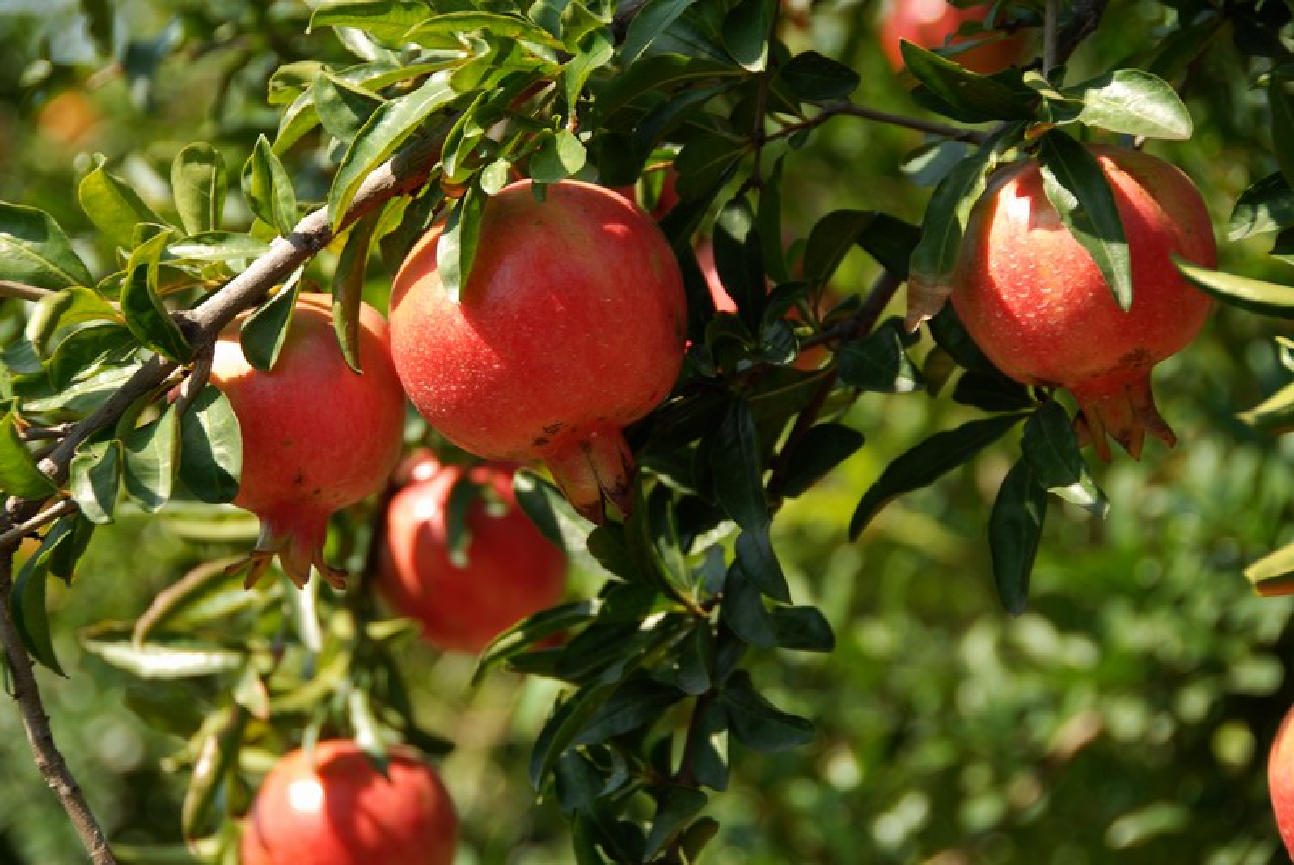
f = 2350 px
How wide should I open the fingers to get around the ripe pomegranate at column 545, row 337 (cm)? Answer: 8.6 cm, roughly.
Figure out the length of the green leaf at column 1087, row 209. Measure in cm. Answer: It measures roughly 5.4 cm.
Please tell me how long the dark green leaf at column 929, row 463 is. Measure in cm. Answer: It comes to about 6.9 cm.
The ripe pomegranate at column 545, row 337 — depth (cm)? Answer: Roughly 68.1 cm.
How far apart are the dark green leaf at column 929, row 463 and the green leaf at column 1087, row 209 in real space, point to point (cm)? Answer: 15.0 cm
